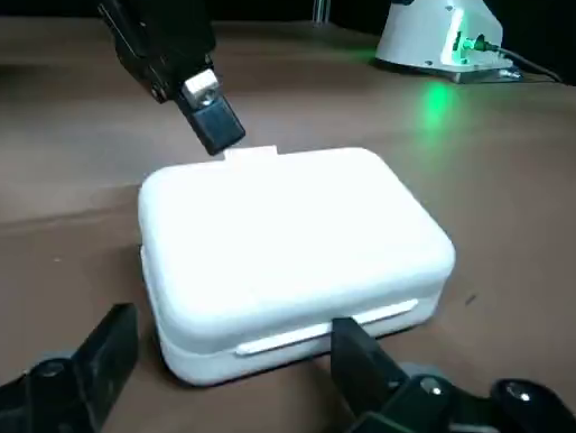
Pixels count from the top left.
shift to point the fingers at the metal first-aid case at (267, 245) = Right by 11 millimeters / up by 30 millimeters.
